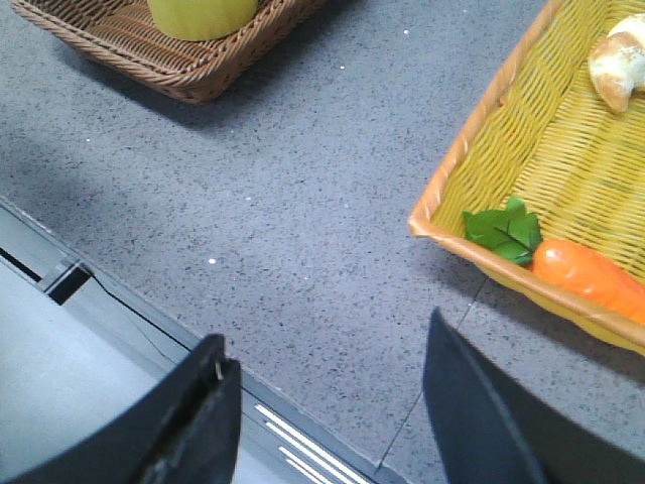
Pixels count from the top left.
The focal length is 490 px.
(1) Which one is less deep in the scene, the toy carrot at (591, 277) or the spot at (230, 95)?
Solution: toy carrot at (591, 277)
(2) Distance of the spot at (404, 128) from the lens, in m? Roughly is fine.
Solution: 0.44
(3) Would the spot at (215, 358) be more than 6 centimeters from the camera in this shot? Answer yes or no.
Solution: Yes.
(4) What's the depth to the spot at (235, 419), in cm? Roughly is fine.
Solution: 11
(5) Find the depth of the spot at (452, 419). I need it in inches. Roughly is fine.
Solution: 4
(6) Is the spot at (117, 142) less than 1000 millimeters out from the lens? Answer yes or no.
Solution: Yes.
